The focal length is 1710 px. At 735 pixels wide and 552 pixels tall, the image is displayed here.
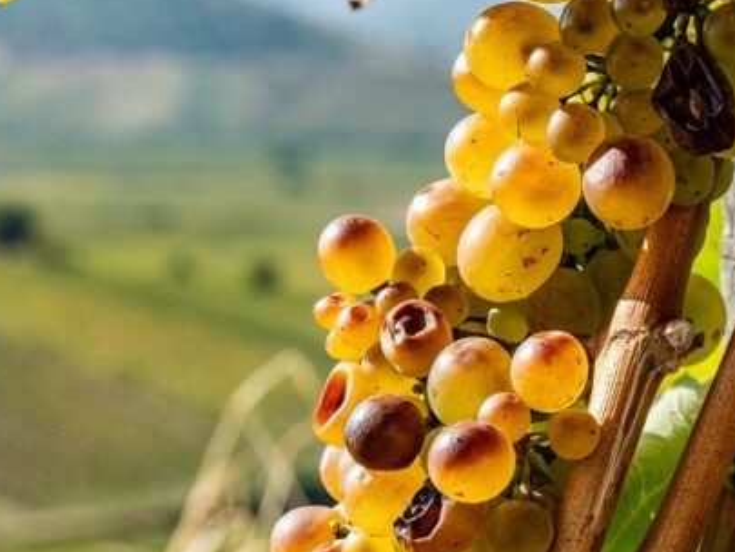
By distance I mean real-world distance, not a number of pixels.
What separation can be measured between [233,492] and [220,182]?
1998 inches

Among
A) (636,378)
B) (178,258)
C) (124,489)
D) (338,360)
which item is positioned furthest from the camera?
(178,258)

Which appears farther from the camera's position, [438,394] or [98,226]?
[98,226]

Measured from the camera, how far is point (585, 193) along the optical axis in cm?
39

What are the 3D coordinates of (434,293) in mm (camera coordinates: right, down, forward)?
(17, 4, 433)

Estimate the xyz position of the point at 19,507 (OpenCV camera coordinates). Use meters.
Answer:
(-5.65, 3.75, 27.45)

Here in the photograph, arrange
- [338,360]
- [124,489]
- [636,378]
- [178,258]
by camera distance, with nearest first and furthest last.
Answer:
[636,378] < [338,360] < [124,489] < [178,258]

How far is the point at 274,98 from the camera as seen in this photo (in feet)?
220

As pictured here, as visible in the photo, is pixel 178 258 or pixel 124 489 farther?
pixel 178 258

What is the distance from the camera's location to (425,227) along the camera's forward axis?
44 centimetres

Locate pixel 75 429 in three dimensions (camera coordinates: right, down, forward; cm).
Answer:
(-501, 263, 2910)

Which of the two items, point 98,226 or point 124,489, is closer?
point 124,489

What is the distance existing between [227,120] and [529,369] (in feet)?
216

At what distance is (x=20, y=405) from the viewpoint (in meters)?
29.7

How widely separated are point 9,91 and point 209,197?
20965 mm

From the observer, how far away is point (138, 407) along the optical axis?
1155 inches

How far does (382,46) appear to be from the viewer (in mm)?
74709

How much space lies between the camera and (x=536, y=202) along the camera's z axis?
402 millimetres

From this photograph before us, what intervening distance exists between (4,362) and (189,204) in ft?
62.3

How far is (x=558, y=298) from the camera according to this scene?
43cm

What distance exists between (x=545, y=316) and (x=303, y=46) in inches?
2872

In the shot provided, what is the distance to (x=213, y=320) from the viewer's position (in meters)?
33.3

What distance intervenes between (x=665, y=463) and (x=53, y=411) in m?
29.6
